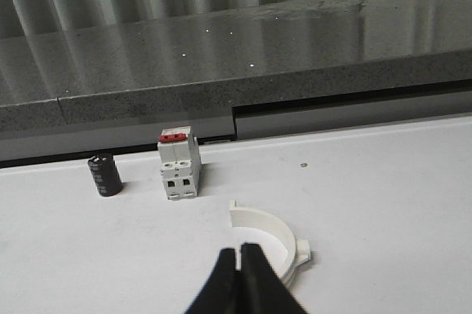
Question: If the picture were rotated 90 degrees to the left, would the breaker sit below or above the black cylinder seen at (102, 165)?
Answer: above

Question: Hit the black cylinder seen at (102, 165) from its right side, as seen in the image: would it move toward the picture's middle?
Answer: no

